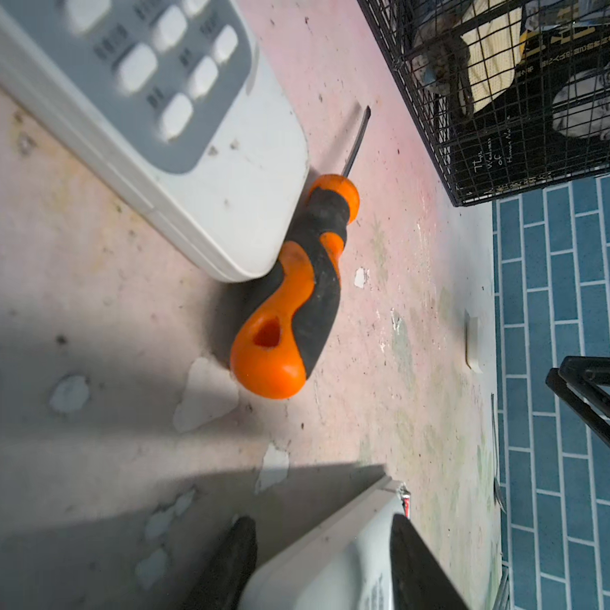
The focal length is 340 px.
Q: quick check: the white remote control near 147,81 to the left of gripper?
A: yes
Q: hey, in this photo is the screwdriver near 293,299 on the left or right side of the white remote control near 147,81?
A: right
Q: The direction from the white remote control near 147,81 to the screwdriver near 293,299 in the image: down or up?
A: down
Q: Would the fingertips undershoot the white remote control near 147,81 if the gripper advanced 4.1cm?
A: no
